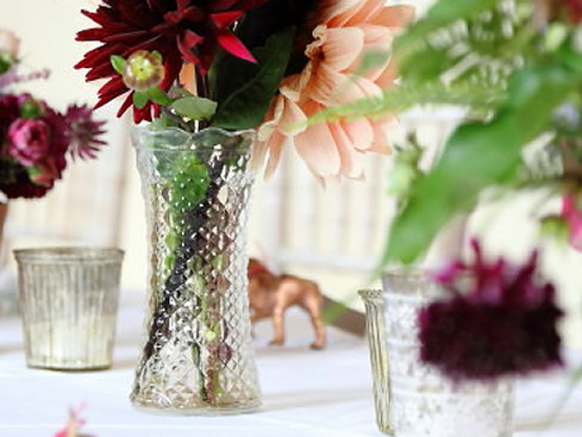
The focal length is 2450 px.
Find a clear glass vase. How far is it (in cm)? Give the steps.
Location: (196, 272)
Endpoints: (196, 132), (199, 412)
Span in pixels = √((199 − 196)² + (412 − 132)²) = 280 px
Actual span ≈ 13.8 cm
Depth = focal length × actual span / span in pixels = 2450 × 13.8 / 280 = 120.8 cm
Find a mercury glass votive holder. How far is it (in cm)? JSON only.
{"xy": [440, 400], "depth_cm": 103.3}
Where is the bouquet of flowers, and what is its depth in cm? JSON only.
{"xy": [232, 68], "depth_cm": 120.6}
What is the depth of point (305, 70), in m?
1.209
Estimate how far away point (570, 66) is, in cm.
85.4
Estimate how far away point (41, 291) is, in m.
1.343
